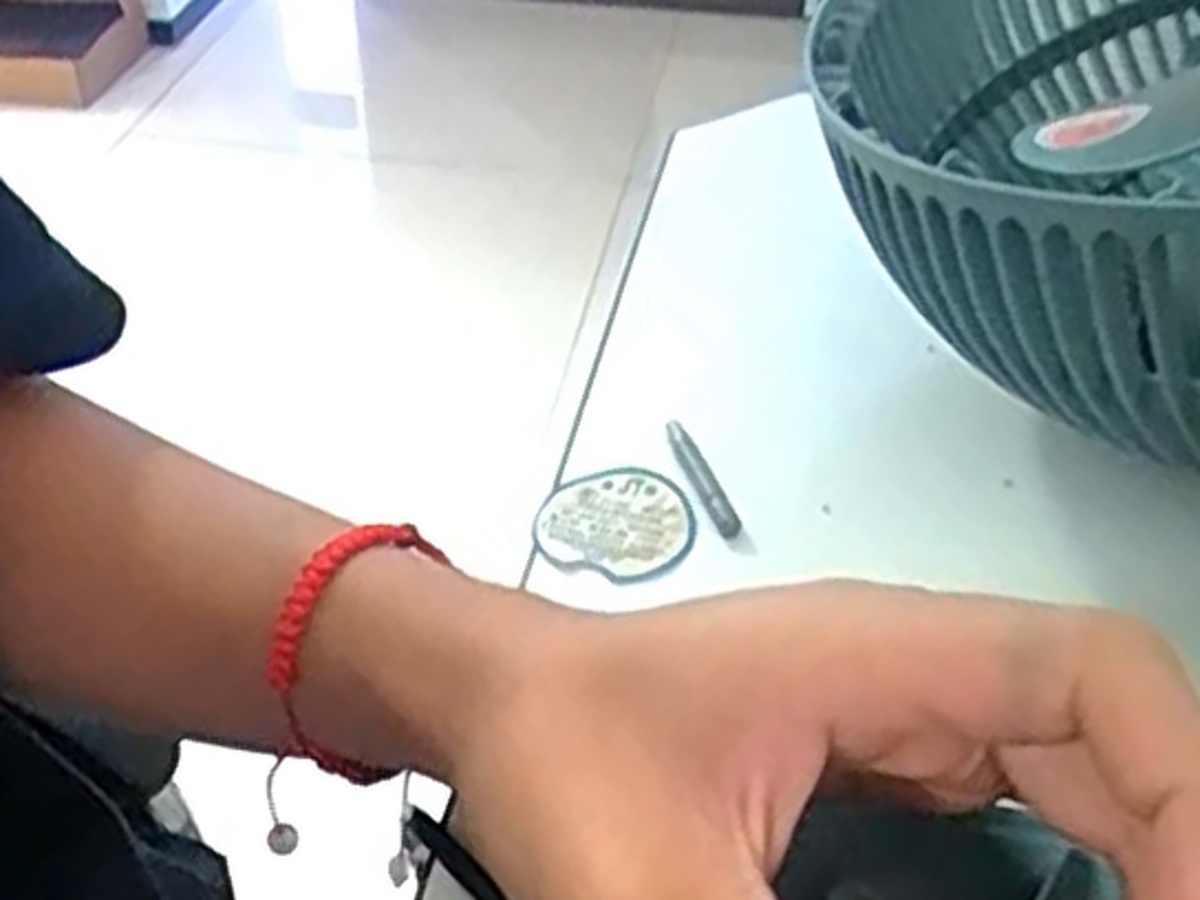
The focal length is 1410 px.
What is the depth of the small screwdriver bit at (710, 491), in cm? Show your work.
Opposite edges: (667, 420), (741, 547)
True size: about 4.1 cm
Size in pixels = sqrt((741 - 667)^2 + (547 - 420)^2) = 147 px
Depth = focal length * true size / size in pixels = 1410 * 4.1 / 147 = 39.3 cm
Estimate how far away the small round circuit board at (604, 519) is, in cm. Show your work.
Opposite edges: (532, 528), (696, 528)
True size: about 4.5 cm
Size in pixels = 696 - 532 = 164 px
Depth = focal length * true size / size in pixels = 1410 * 4.5 / 164 = 38.7 cm
